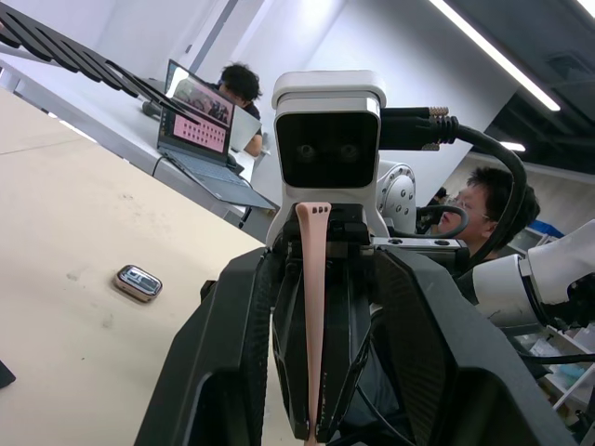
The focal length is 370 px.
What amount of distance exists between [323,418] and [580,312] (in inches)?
10.03

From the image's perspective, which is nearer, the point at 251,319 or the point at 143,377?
the point at 251,319

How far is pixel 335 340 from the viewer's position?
10.8cm

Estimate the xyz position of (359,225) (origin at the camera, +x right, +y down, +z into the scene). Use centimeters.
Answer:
(2.6, 0.0, 15.0)

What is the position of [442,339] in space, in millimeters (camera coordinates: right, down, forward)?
(25, 19, 61)

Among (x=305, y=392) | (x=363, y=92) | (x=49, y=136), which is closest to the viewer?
(x=305, y=392)

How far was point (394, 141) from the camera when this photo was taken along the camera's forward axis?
160 millimetres

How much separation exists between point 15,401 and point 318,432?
0.606 feet

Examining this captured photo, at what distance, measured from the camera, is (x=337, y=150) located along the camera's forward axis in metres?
0.155

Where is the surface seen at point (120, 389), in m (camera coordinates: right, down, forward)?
(-0.112, 0.107, 0.236)

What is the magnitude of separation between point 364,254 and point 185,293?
289 millimetres

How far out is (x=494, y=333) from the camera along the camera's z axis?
0.205ft

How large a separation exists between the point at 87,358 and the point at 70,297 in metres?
0.061

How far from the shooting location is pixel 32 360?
0.218 m

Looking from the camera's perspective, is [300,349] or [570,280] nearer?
[300,349]

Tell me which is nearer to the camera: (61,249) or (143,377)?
(143,377)

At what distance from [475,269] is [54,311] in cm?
33.7

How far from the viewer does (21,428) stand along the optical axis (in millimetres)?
184

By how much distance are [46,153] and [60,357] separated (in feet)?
1.139

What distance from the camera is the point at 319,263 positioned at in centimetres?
10.1

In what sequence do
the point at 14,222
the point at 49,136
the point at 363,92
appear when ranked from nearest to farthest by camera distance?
1. the point at 363,92
2. the point at 14,222
3. the point at 49,136

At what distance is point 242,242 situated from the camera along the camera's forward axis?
2.087 ft

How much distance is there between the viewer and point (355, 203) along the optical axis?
0.570 feet
